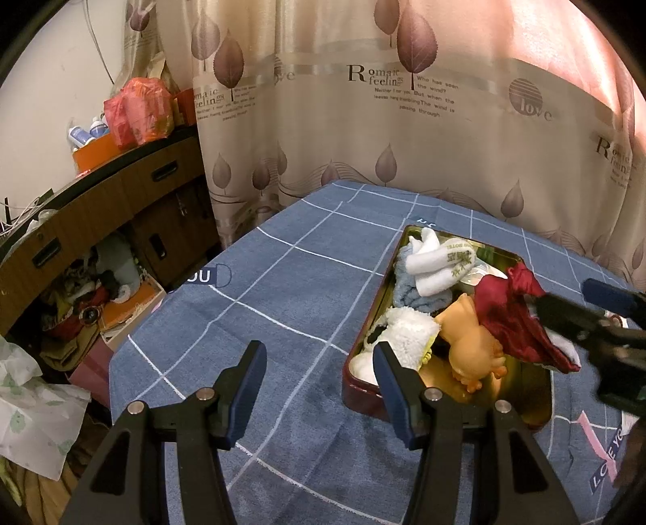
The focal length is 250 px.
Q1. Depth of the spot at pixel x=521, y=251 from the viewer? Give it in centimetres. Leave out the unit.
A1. 33.5

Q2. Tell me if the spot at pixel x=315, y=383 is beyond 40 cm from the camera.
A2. no

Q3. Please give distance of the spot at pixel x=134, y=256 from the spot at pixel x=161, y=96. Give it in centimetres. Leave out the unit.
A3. 58.1

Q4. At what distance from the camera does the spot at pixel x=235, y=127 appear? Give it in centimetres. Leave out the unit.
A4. 50.2

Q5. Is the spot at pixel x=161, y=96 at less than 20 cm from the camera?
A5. no

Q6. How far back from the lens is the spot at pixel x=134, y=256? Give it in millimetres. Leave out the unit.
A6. 748

